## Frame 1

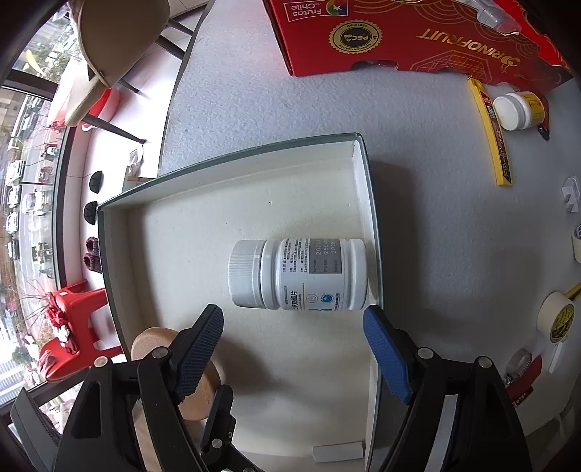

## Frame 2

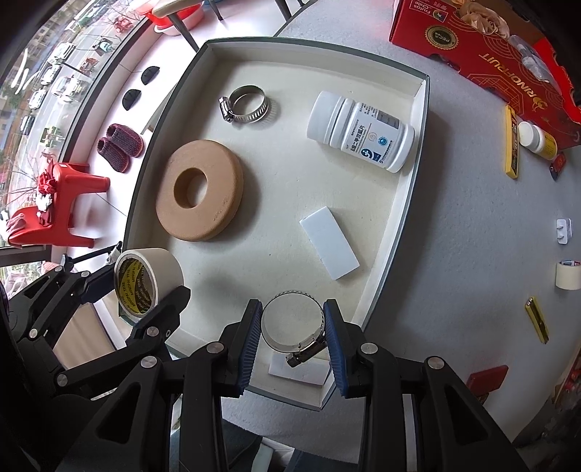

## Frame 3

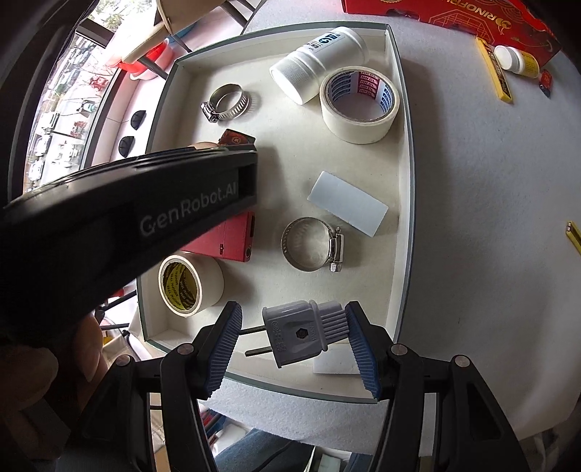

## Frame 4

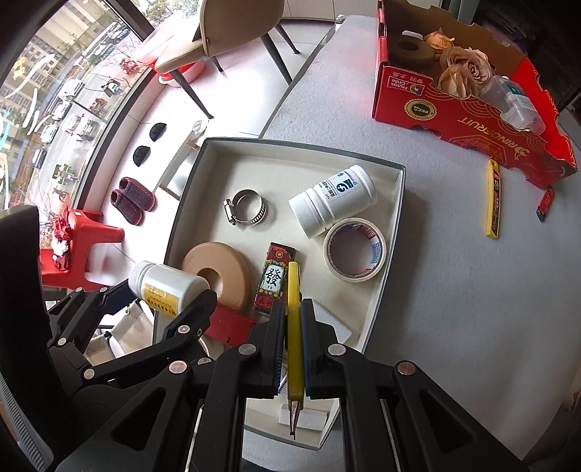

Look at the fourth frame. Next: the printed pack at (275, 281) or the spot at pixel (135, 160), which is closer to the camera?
the printed pack at (275, 281)
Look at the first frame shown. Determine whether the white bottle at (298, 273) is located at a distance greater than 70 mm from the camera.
yes
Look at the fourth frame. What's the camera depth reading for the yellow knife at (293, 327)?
I'd estimate 105 mm.
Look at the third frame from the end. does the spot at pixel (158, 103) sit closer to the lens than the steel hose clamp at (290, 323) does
no
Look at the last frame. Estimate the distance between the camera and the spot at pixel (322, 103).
220 mm or so.
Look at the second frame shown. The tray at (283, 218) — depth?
162 mm, roughly.
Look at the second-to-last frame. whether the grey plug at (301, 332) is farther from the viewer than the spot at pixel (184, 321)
no
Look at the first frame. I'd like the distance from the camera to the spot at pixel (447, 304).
The spot at pixel (447, 304) sits about 129 mm away.
